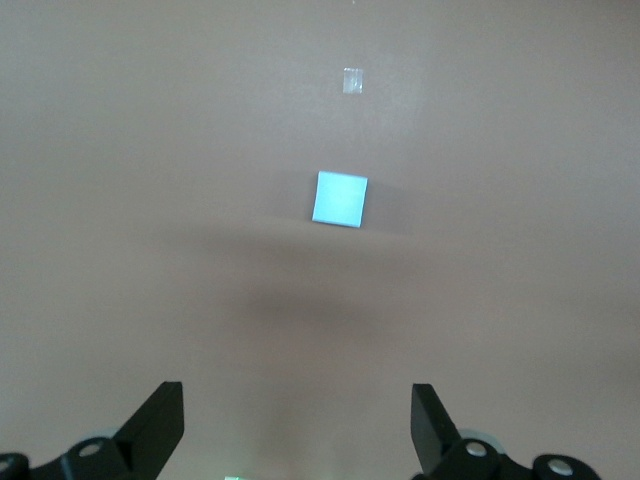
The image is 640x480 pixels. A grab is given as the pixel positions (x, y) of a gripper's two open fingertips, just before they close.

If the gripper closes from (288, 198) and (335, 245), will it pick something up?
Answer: No

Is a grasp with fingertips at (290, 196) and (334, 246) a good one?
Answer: No

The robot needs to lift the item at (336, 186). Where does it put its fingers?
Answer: [[308, 193], [369, 201]]

